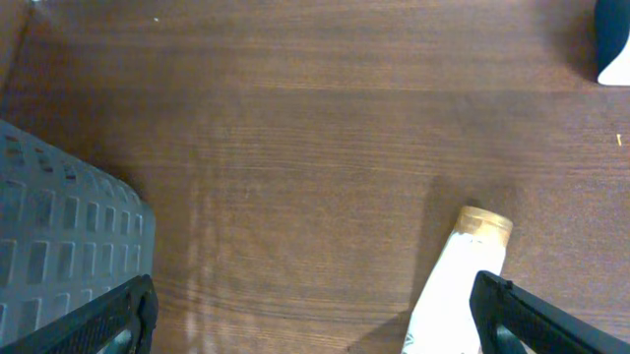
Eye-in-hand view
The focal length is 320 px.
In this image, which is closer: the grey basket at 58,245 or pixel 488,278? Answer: Pixel 488,278.
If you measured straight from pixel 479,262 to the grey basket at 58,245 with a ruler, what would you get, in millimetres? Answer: ~347 mm
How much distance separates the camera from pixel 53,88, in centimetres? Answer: About 45.6 cm.
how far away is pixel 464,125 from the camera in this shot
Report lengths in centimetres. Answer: About 37.0 cm from the camera.
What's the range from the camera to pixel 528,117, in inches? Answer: Around 14.3 in.
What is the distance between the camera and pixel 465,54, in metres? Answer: It's roughly 0.392 m from the lens.
